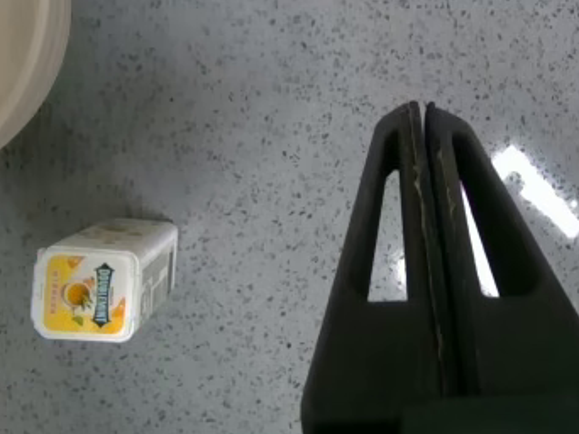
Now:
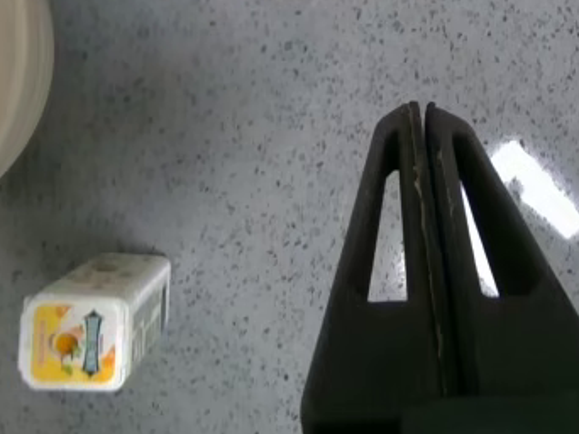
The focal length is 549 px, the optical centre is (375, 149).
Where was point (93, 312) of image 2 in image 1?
[105, 264]
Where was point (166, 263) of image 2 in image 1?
[174, 229]
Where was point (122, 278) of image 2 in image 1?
[132, 237]
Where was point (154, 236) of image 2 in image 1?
[163, 202]
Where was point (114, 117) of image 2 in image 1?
[125, 85]
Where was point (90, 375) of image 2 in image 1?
[100, 326]
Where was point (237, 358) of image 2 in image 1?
[241, 325]
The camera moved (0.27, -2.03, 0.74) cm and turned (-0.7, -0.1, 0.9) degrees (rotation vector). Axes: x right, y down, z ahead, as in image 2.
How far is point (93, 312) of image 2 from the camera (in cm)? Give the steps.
In image 1: (105, 264)
Lens distortion: small
Without the rotation = (105, 264) rotated by (0.7, 0.1, -0.9) degrees = (109, 261)
Disparity in y = 261 − 312 = -51 px
Pixels from centre = 261 − 149 = 112 px
Depth = (focal length × move down − pixels from centre × move ahead) / disparity = (549 × (-2.03) − 112 × 0.74) / (-51) = (-1114.47 − 82.88) / (-51) = -1197.35 / (-51) = 23.5 cm
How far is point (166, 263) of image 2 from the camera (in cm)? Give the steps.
In image 1: (174, 229)
Lens distortion: small
Without the rotation = (174, 229) rotated by (0.7, 0.1, -0.9) degrees = (177, 225)
Disparity in y = 225 − 263 = -38 px
Pixels from centre = 225 − 149 = 76 px
Depth = (focal length × move down − pixels from centre × move ahead) / disparity = (549 × (-2.03) − 76 × 0.74) / (-38) = (-1114.47 − 56.24) / (-38) = -1170.71 / (-38) = 30.8 cm
